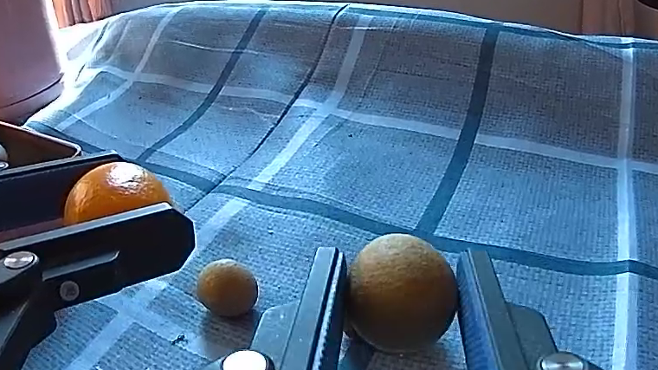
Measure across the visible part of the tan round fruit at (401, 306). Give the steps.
Physical size ≈ 2.7 cm
Endpoints: (401, 234), (401, 352)
Size in pixels = 352 - 234 = 118 px
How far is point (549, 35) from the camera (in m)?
0.38
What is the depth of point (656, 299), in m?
0.21
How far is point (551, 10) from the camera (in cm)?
221.7
